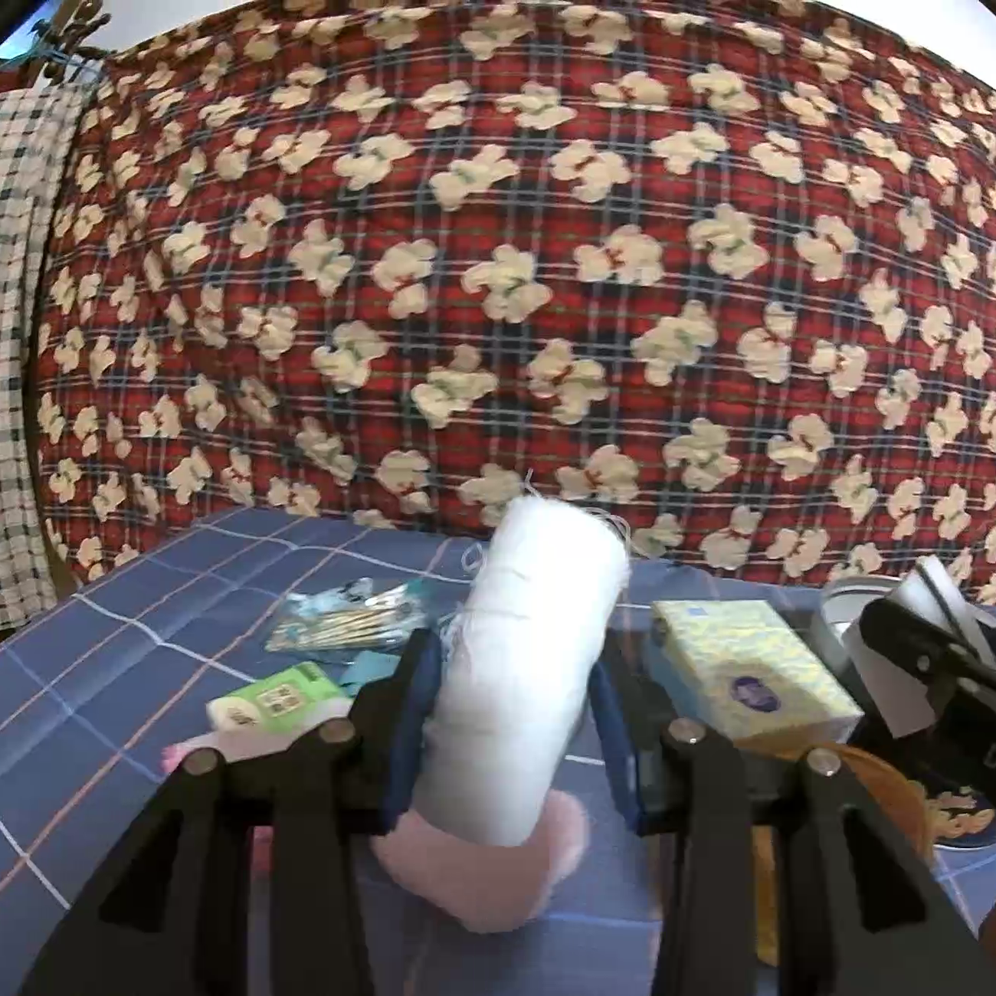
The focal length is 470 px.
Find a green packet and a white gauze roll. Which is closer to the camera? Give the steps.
Green packet: pixel (271, 698), depth ≈ 20.2 cm
White gauze roll: pixel (532, 658), depth ≈ 9.4 cm
Comparison: 9.4 < 20.2
Answer: white gauze roll
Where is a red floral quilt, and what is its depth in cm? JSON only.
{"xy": [525, 268], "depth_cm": 36.7}
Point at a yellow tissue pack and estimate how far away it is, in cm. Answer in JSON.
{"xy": [746, 675], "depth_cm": 21.6}
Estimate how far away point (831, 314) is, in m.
0.347
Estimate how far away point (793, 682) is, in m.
0.208
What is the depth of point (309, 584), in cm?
36.0
